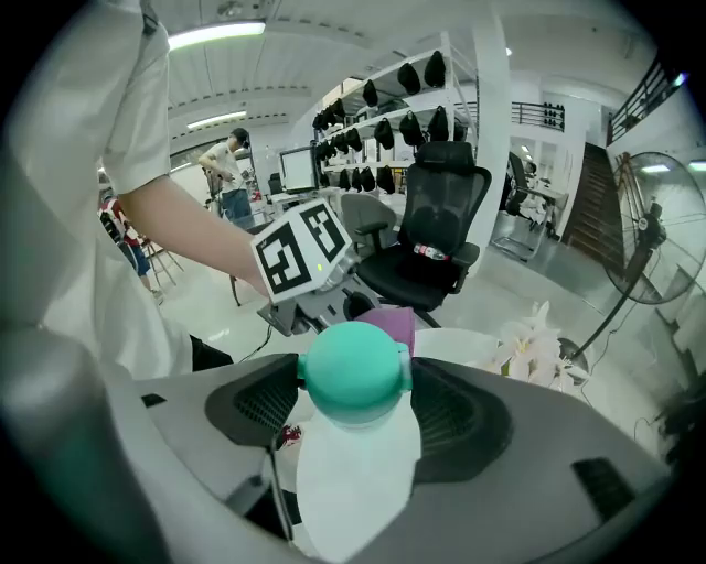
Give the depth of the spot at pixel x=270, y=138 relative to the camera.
about 156.5 inches
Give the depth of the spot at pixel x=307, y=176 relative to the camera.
about 63.1 inches
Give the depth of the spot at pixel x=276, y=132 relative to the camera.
about 156.1 inches
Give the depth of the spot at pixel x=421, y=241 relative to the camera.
about 41.6 inches
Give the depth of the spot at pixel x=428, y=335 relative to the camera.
about 13.4 inches
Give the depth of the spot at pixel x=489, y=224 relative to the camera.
about 51.1 inches
